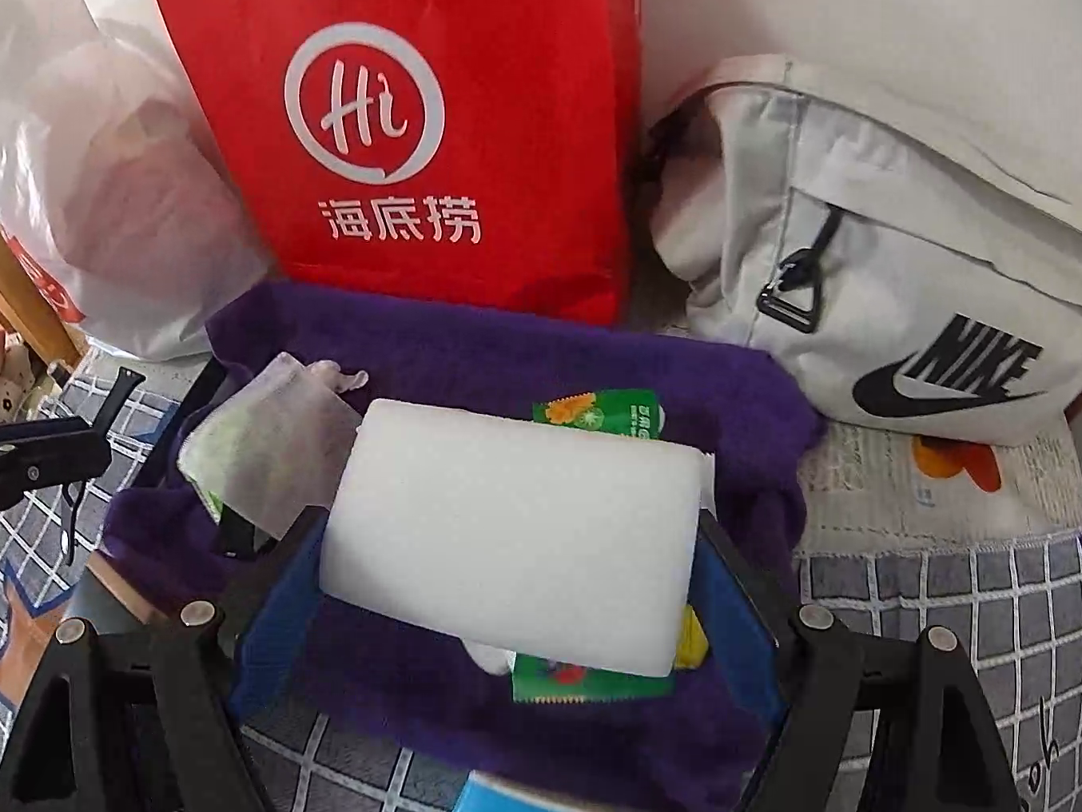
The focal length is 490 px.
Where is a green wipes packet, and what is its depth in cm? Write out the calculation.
Pixel: (632, 413)
Opposite edges: (551, 402), (663, 416)
Apparent size = sqrt((663 - 551)^2 + (416 - 402)^2) = 113 px
Physical size ≈ 4.9 cm
Depth = focal length * physical size / apparent size = 490 * 4.9 / 113 = 21.2 cm
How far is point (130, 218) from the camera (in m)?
0.234
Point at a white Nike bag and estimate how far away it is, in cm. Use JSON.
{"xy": [920, 276], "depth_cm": 16.1}
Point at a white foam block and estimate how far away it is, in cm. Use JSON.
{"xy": [539, 539], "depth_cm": 9.8}
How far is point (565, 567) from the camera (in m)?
0.094
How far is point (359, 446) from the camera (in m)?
0.114
